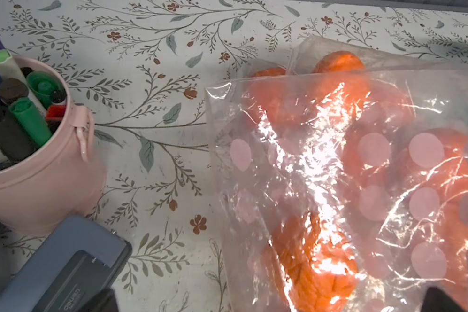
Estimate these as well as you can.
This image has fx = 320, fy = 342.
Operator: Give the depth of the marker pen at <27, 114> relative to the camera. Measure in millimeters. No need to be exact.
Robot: 183 mm
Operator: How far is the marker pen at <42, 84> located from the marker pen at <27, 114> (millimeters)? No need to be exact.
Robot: 62 mm
